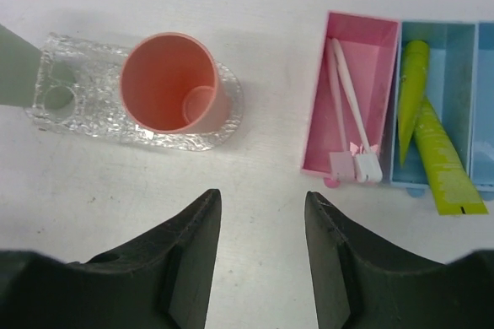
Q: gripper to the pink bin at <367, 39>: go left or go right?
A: Right
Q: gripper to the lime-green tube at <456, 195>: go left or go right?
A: Right
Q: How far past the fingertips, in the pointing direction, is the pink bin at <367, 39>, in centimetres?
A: 26.6cm
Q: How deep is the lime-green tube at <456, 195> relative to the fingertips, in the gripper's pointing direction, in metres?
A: 0.083m
